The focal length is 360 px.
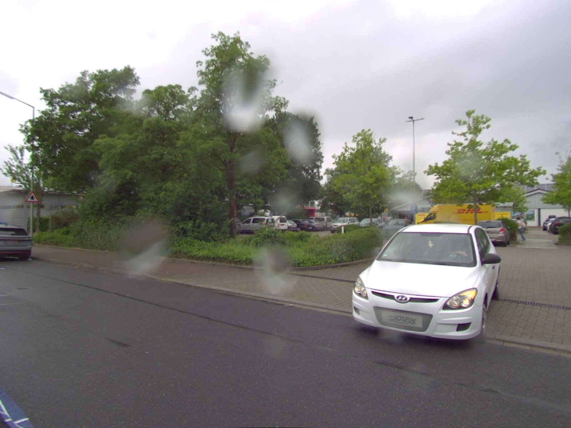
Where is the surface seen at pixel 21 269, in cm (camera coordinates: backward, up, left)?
(-1206, -188, 917)

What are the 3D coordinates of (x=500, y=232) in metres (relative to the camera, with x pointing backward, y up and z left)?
(-19.91, -0.98, -11.78)

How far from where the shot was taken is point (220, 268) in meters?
11.4

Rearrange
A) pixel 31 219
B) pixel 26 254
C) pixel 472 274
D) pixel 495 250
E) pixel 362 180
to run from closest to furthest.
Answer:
1. pixel 472 274
2. pixel 495 250
3. pixel 26 254
4. pixel 362 180
5. pixel 31 219

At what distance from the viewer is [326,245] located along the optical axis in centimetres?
1136

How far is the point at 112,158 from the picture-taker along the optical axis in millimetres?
17293

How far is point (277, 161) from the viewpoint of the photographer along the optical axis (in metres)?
13.9

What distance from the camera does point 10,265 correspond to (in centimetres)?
1361

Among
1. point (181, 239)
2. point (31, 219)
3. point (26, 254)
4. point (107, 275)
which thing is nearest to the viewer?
point (107, 275)

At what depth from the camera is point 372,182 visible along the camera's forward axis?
26.3 metres

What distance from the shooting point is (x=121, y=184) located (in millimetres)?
15443

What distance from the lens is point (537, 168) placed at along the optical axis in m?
24.5

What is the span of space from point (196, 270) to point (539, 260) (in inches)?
460

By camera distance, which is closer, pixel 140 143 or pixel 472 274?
pixel 472 274

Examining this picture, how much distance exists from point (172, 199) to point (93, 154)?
763 centimetres

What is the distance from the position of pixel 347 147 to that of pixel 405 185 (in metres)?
5.94

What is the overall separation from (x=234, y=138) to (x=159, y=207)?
14.9 feet

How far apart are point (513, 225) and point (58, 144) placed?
91.4 feet

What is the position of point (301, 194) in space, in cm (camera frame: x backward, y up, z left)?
(-5321, 283, -224)

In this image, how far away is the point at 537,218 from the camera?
5812cm

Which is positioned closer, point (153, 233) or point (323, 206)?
point (153, 233)

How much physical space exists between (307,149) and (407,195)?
2942 cm

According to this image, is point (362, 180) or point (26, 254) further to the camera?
point (362, 180)
